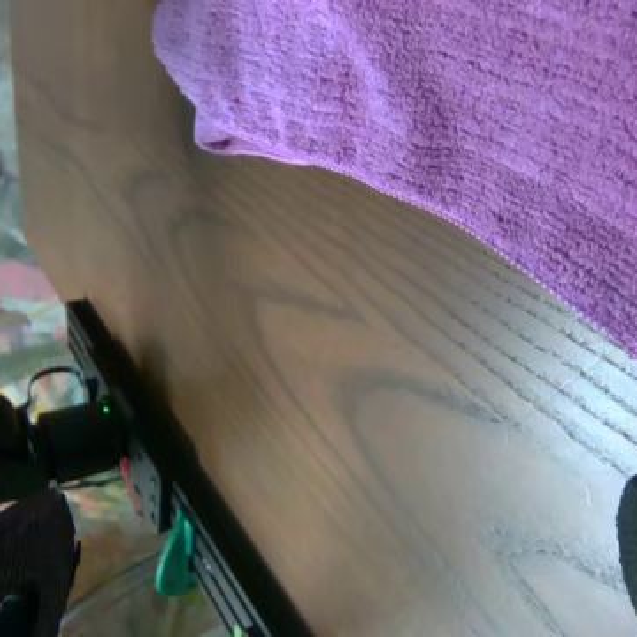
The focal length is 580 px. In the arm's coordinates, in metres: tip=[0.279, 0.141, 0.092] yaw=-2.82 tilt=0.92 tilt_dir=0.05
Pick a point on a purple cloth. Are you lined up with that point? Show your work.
Purple cloth: pixel (623, 133)
Where the gripper would land if lowered straight down: (633, 393)
Offset right in the picture ~ -0.002 m
Offset up in the picture ~ 0.069 m
Picture right, in the arm's axes = (cos(yaw), sin(yaw)) = (cos(-2.82), sin(-2.82)) = (-0.949, -0.316)
Picture up, in the arm's axes = (-sin(yaw), cos(yaw)) = (0.316, -0.949)
Move = offset right * picture right + offset up * picture up = -0.002 * (-0.949, -0.316) + 0.069 * (0.316, -0.949) = (0.024, -0.065) m
New position = tip + move = (0.279, 0.141) + (0.024, -0.065) = (0.303, 0.076) m
Length of the move = sqrt(0.024**2 + (-0.065)**2) = 0.069 m
Lined up (within 0.02 m)? 0.069 >= 0.02, so no
